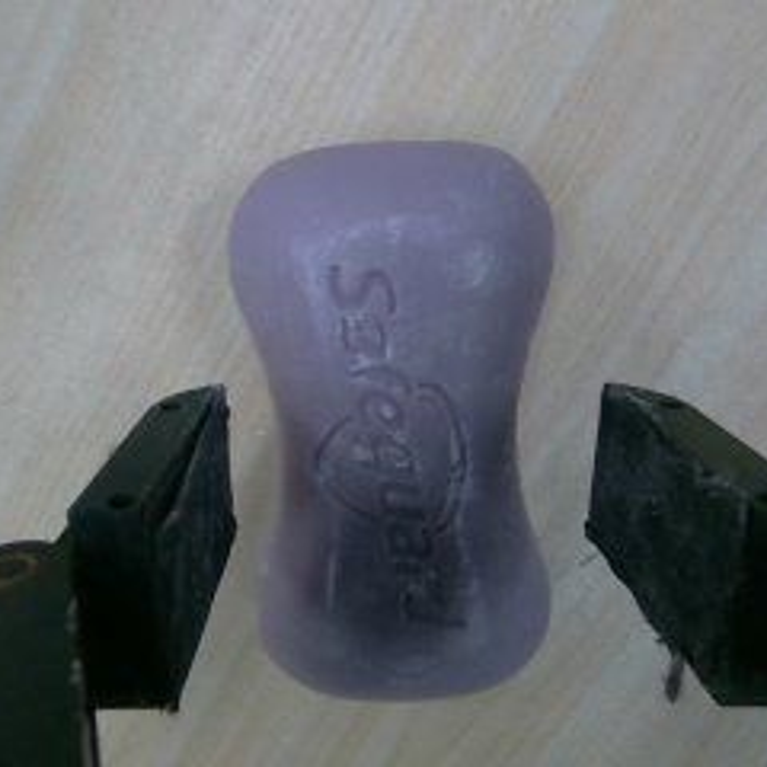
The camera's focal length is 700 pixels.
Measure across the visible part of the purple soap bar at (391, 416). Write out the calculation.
Actual span ≈ 8.4 cm
Opposite edges: (391, 145), (391, 698)
Apparent span = 698 − 145 = 553 px
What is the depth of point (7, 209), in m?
0.129
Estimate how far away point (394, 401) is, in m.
0.101
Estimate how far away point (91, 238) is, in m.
0.130
